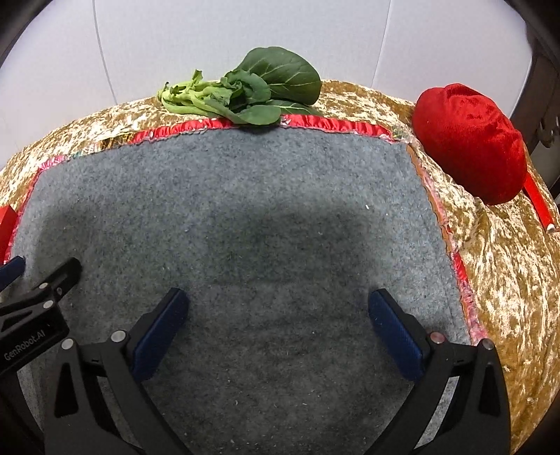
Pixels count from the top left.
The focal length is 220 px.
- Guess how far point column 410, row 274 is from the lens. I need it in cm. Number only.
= 10.6
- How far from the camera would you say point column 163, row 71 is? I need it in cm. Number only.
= 19.8
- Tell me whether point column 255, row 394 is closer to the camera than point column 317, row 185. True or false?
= True
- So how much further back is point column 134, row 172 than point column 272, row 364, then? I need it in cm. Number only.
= 4.9
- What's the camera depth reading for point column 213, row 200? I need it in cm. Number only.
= 12.5
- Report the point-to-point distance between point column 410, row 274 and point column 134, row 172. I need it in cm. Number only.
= 20.1
